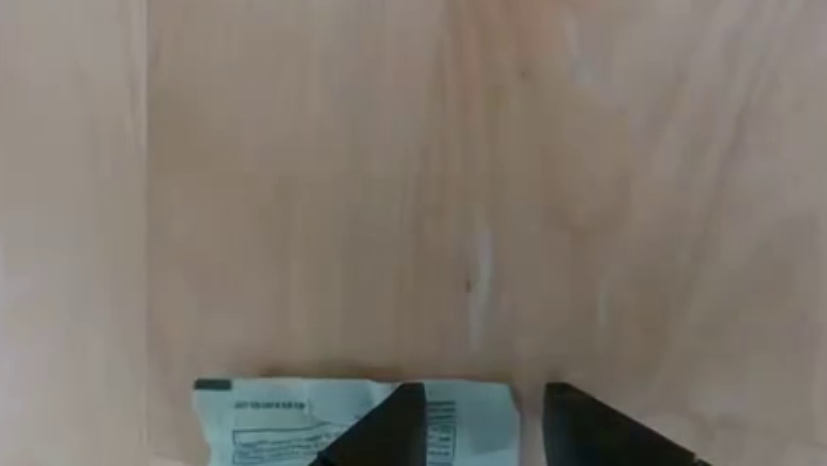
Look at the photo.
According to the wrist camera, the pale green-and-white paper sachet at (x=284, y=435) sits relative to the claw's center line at 1.3 centimeters down.
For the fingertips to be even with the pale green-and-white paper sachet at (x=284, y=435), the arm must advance 0.9 centimeters.
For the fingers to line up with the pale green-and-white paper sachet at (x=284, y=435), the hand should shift 3.9 centimeters to the left.
